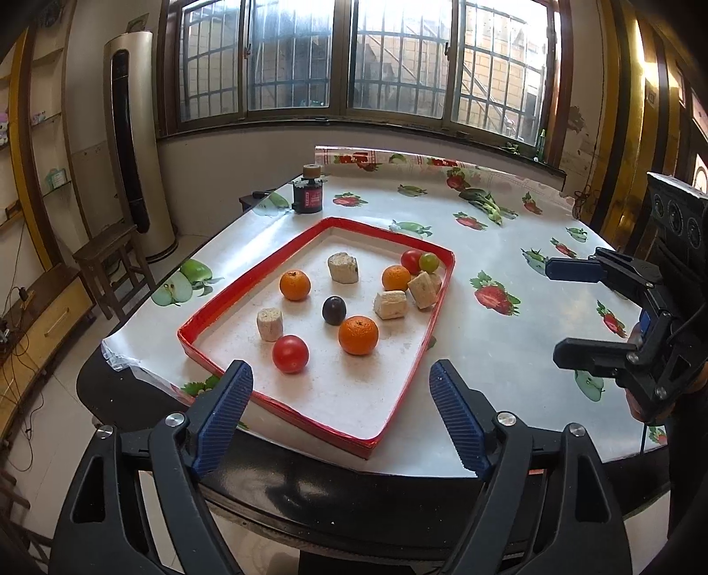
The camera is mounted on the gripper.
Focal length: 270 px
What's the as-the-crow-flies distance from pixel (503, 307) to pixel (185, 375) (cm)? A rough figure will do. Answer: That's roughly 38 centimetres.
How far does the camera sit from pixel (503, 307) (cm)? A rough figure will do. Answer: Somewhere near 32 centimetres.
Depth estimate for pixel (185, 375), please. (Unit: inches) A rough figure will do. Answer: Approximately 8 inches.
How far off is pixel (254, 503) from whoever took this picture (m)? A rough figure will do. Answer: Looks like 0.14 metres.
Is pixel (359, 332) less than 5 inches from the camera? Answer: no
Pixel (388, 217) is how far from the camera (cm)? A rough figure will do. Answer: Depth: 51 centimetres.
